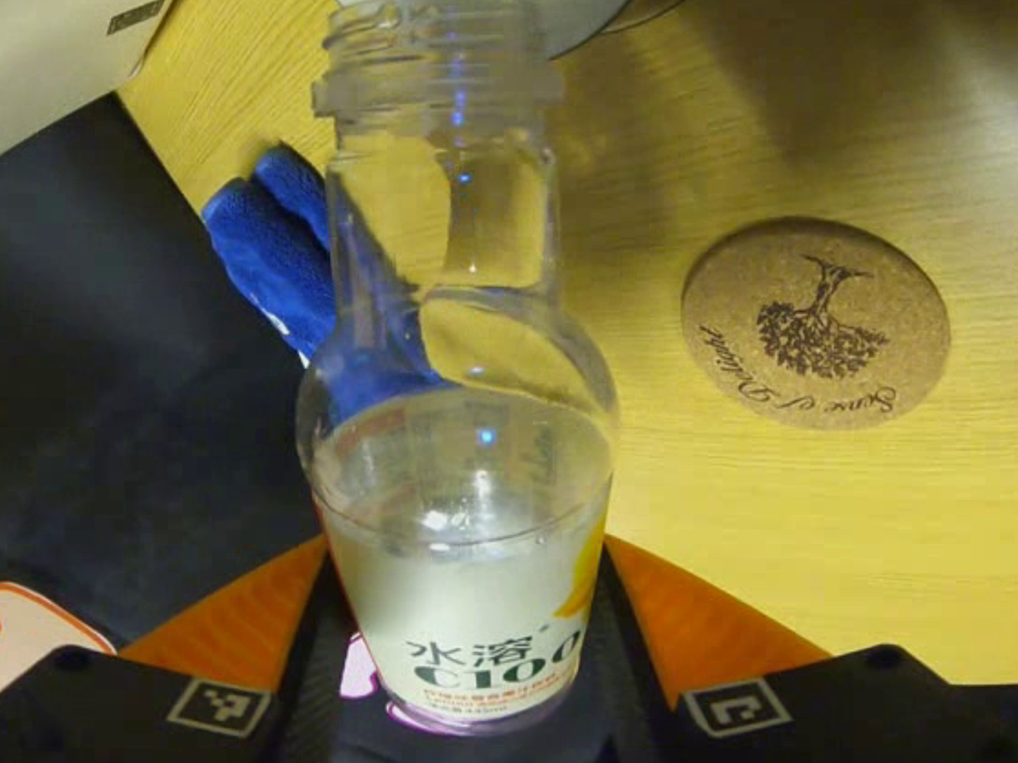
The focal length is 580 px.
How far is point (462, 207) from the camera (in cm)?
8.5
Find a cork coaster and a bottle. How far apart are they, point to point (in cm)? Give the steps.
Cork coaster: at (818, 334), depth ~ 16.9 cm
Bottle: at (453, 407), depth ~ 9.0 cm
Gap across the image ~ 11.7 cm
Depth gap = 16.9 - 9.0 = 7.9 cm
Total distance = sqrt(gap across the image**2 + depth gap**2) = sqrt(11.7**2 + 7.9**2) = 14.1 cm
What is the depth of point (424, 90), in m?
0.078
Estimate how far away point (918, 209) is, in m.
0.120
